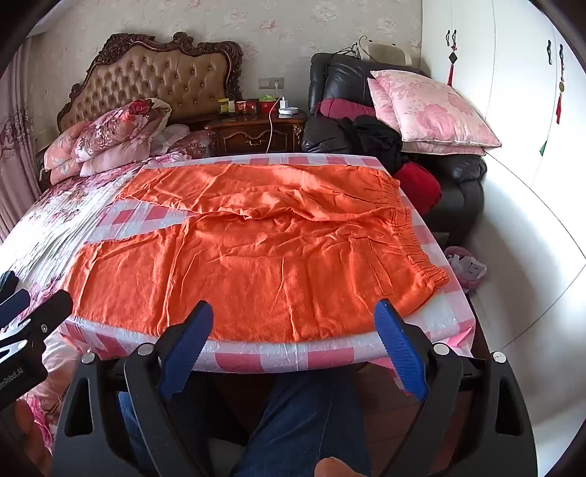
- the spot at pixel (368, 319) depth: 26.5 cm
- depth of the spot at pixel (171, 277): 31.7 cm
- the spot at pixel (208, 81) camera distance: 120.8 cm
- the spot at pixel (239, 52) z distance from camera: 110.4 cm
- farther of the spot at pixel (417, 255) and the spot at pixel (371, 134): the spot at pixel (371, 134)
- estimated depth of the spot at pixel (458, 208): 81.4 cm
